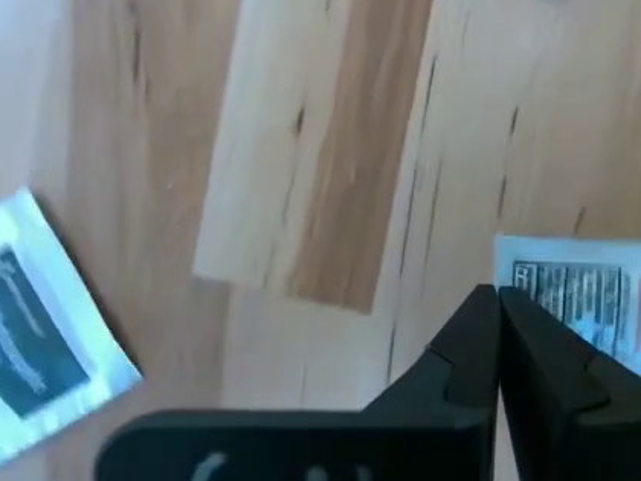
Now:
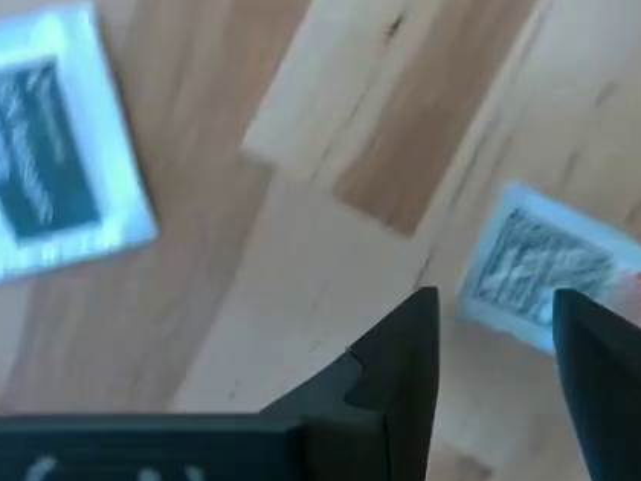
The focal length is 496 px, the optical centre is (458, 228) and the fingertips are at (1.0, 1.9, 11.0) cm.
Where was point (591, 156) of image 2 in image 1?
[520, 181]
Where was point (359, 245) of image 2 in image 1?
[326, 331]
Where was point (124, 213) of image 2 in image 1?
[106, 366]
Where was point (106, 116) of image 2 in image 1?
[68, 284]
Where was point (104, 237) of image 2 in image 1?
[95, 392]
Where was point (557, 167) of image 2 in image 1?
[492, 202]
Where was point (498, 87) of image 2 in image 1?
[411, 145]
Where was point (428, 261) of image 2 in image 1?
[395, 328]
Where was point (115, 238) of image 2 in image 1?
[104, 391]
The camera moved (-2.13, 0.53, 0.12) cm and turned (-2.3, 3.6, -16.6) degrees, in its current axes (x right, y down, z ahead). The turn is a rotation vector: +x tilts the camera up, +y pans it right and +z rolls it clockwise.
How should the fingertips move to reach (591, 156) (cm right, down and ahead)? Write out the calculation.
Match in image 1: (520, 181)
Lens distortion: small
With the camera's turn undone = (520, 181) rotated by (2.3, -3.6, 16.6) degrees = (503, 177)
Disparity in x = 503 - 591 = -88 px
Pixels from centre = 503 - 458 = 45 px
Depth = (focal length * move right - pixels from centre * move ahead) / disparity = (496 * (-2.13) - 45 * 0.12) / (-88) = (-1056.48 - 5.4) / (-88) = -1061.88 / (-88) = 12.1 cm
Right of the camera = (x - centre x) * depth / focal length = (591 - 458) * 12.1 / 496 = 3.2 cm
Down from the camera = (y - centre y) * depth / focal length = (156 - 228) * 12.1 / 496 = -1.8 cm
From the fingertips = (right, down, depth) - fingertips = (3.2, -1.8, 12.1) - (1.0, 1.9, 11.0) = (2.2, -3.7, 1.1) cm
Between the fingers? no
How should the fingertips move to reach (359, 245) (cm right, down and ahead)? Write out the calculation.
Match in image 1: (326, 331)
Lens distortion: small
With the camera's turn undone = (326, 331) rotated by (2.3, -3.6, 16.6) degrees = (272, 266)
Disparity in x = 272 - 359 = -87 px
Pixels from centre = 272 - 458 = -186 px
Depth = (focal length * move right - pixels from centre * move ahead) / disparity = (496 * (-2.13) - (-186) * 0.12) / (-87) = (-1056.48 - (-22.32)) / (-87) = -1034.16 / (-87) = 11.9 cm
Right of the camera = (x - centre x) * depth / focal length = (359 - 458) * 11.9 / 496 = -2.4 cm
Down from the camera = (y - centre y) * depth / focal length = (245 - 228) * 11.9 / 496 = 0.4 cm
From the fingertips = (right, down, depth) - fingertips = (-2.4, 0.4, 11.9) - (1.0, 1.9, 11.0) = (-3.4, -1.5, 0.9) cm
Between the fingers? maybe
